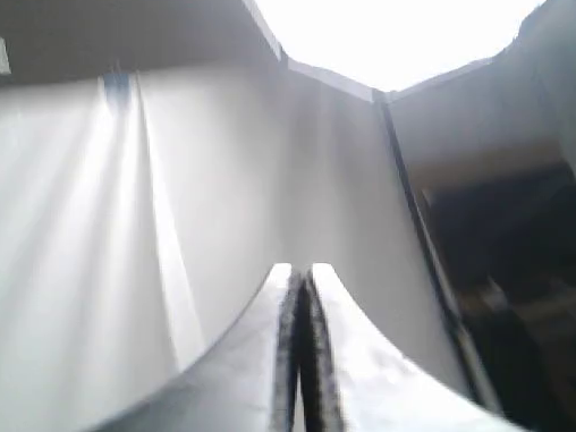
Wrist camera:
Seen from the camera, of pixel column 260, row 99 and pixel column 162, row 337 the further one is pixel column 260, row 99.
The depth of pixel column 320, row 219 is 1167 mm.
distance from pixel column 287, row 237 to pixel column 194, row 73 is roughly 382 mm
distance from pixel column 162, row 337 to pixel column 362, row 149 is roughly 651 mm
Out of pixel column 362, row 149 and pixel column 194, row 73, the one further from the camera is pixel column 362, row 149.
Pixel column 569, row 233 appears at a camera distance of 2134 mm.
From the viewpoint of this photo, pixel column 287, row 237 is 1102 mm away.
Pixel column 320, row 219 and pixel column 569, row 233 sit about 1393 mm from each other.
